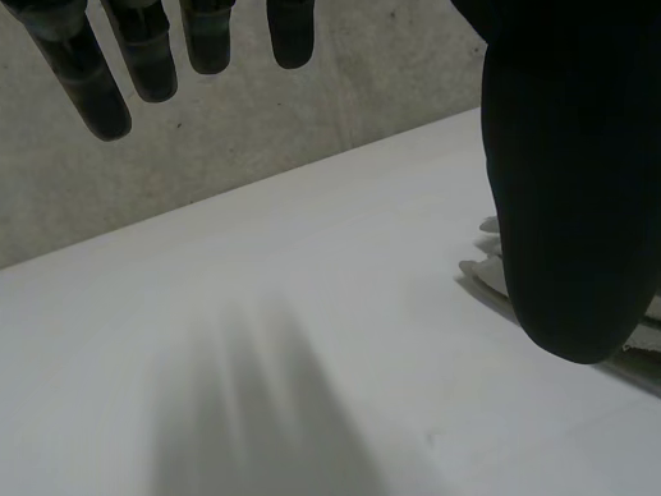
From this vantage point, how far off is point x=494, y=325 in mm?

268

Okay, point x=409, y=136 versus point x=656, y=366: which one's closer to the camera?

point x=656, y=366

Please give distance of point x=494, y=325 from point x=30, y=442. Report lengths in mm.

263

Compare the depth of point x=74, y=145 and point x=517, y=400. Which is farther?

point x=74, y=145

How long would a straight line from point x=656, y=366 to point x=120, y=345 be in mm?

315

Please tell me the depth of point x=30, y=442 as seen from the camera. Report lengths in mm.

270

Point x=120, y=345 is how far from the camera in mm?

347

